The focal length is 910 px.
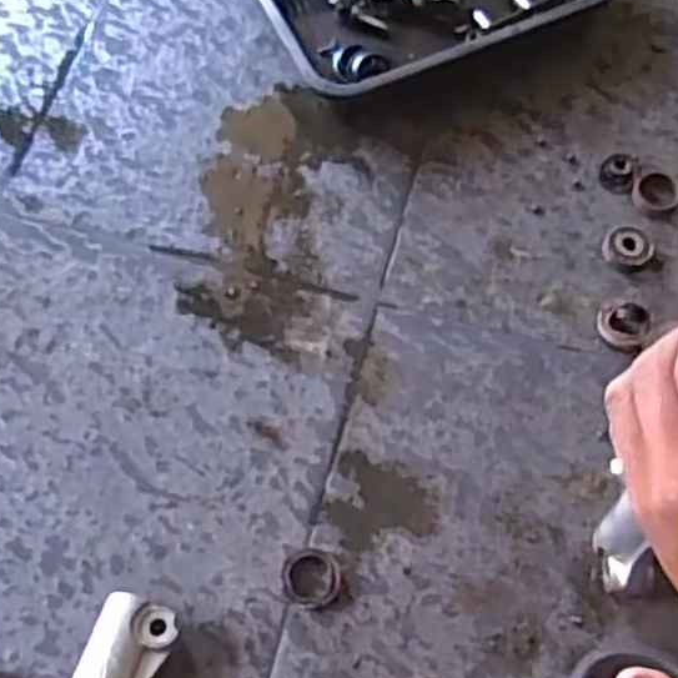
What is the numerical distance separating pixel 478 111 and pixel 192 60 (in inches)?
9.26

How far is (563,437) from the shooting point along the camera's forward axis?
23.77 inches

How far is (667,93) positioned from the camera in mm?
712

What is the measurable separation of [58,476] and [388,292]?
256 mm

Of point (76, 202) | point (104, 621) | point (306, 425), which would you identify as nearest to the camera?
point (104, 621)

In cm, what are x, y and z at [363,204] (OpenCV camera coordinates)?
(1.9, -10.2, 68.2)

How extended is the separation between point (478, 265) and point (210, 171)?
0.217 metres

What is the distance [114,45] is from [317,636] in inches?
19.38

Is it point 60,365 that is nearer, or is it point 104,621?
point 104,621

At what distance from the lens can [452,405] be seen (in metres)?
0.618

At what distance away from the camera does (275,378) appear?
24.72 inches

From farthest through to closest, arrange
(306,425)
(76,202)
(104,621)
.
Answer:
(76,202) > (306,425) > (104,621)

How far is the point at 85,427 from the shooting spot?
621 mm

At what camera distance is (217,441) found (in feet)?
2.010

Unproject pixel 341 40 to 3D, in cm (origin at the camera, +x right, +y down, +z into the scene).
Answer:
(0.2, -24.4, 73.9)

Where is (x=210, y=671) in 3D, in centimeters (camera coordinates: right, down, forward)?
(-7.7, 19.9, 55.6)

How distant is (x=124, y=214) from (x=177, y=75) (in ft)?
0.437

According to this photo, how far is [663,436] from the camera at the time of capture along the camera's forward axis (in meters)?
0.336

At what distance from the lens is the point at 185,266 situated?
66.6 centimetres

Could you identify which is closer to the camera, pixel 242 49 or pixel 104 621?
pixel 104 621

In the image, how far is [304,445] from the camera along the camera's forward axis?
2.002 ft

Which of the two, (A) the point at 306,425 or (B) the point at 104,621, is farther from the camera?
(A) the point at 306,425

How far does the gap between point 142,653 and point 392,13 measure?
1.692 ft
